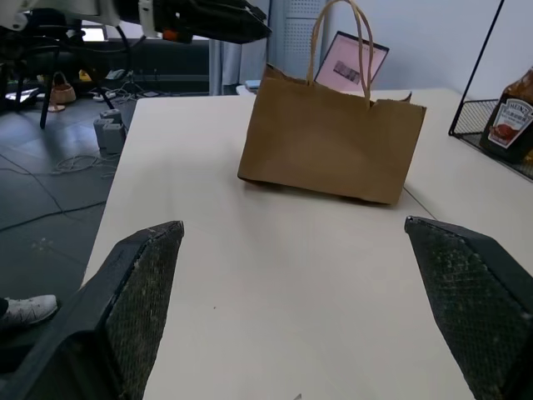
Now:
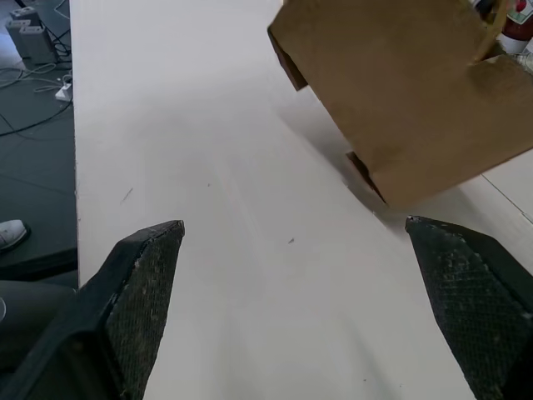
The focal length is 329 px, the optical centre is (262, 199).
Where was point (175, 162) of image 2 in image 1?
[183, 277]
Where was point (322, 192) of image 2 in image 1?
[339, 332]
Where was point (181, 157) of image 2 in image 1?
[191, 272]
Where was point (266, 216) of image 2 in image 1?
[269, 356]
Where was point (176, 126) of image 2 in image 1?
[194, 236]
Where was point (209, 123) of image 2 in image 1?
[228, 236]
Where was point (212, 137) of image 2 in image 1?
[228, 251]
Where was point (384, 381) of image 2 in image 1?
out of view
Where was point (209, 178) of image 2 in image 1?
[214, 300]
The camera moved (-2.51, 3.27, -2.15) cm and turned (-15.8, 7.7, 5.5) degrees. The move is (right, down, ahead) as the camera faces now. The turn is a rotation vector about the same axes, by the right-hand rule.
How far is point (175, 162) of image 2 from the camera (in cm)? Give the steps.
Match in image 1: (183, 277)
Lens distortion: small
Without the rotation = (183, 277) rotated by (15.8, -7.7, -5.5) degrees = (141, 196)
Parallax in x = 141 − 175 = -34 px
Pixels from centre = 141 − 262 = -121 px
Depth = (focal length × move right − pixels from centre × move ahead) ÷ parallax = (329 × (-2.51) − (-121) × (-2.15)) ÷ (-34) = (-825.79 − 260.15) ÷ (-34) = -1085.94 ÷ (-34) = 31.9 cm
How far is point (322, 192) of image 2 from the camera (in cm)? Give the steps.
Match in image 1: (339, 332)
Lens distortion: small
Without the rotation = (339, 332) rotated by (15.8, -7.7, -5.5) degrees = (297, 228)
Parallax in y = 228 − 192 = 36 px
Pixels from centre = 228 − 199 = 29 px
Depth = (focal length × move down − pixels from centre × move ahead) ÷ parallax = (329 × 3.27 − 29 × (-2.15)) ÷ 36 = (1075.83 − (-62.35)) ÷ 36 = 1138.18 ÷ 36 = 31.6 cm
